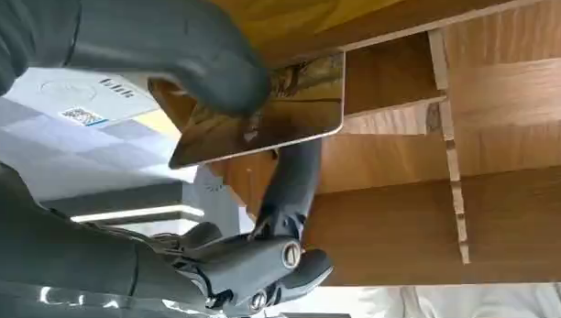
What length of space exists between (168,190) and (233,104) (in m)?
3.387

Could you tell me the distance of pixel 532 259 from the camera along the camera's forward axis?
8.42 inches

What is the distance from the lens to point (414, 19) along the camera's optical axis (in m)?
0.119

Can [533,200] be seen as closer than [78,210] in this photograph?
Yes

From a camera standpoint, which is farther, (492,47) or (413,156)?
(413,156)

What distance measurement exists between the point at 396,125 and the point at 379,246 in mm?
92

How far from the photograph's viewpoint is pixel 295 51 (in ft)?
0.443

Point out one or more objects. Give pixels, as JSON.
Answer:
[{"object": "white label", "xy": [78, 115]}]

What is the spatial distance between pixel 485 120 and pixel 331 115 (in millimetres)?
113

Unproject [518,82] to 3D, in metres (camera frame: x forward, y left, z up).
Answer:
(0.168, -0.098, 0.032)

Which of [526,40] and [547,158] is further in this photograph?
[547,158]

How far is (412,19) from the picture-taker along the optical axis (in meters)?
0.119

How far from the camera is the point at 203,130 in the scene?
5.05 inches

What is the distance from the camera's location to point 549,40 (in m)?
0.143

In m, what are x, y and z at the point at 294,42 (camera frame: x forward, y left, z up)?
(0.136, -0.005, 0.040)

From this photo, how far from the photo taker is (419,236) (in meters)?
0.239

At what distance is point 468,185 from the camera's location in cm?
23.9

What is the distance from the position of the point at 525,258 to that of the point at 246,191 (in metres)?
0.153
